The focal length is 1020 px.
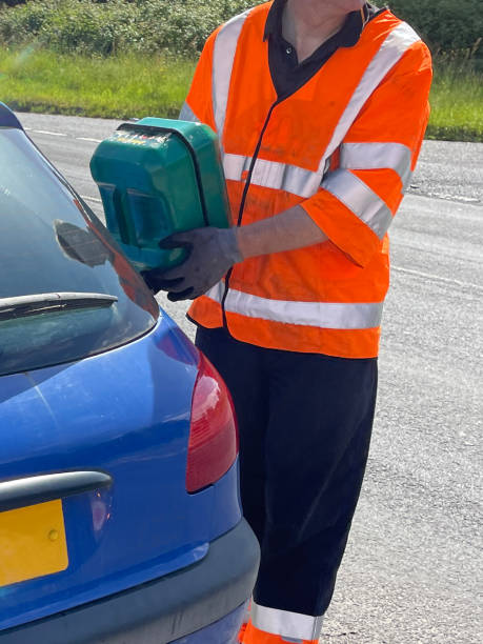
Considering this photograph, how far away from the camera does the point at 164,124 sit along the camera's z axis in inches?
95.7

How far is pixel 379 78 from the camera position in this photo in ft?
7.99

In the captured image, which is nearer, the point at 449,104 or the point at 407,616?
the point at 407,616

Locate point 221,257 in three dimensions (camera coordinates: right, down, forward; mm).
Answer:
(-48, -154, 2439)

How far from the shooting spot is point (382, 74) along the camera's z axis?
7.99 feet

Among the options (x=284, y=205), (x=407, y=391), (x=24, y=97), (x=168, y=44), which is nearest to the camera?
(x=284, y=205)

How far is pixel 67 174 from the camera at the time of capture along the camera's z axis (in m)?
11.3

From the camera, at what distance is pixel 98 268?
2.17 m

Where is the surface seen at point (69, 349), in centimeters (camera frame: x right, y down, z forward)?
(-33, 5, 197)

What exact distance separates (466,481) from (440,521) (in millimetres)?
405

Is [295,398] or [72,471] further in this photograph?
[295,398]

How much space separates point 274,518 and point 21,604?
1.14 meters

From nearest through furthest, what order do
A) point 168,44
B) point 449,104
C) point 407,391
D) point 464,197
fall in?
1. point 407,391
2. point 464,197
3. point 449,104
4. point 168,44

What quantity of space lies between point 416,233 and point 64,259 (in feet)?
23.1

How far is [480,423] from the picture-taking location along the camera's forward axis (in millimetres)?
4844

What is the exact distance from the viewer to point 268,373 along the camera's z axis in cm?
272

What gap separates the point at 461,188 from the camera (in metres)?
11.0

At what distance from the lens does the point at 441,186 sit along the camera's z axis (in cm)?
1115

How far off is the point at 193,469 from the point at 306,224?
0.73m

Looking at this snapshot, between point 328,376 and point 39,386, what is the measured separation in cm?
99

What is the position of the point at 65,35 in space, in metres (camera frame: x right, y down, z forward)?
(-4.91, -8.01, 28.59)

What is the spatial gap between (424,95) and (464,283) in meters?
4.96
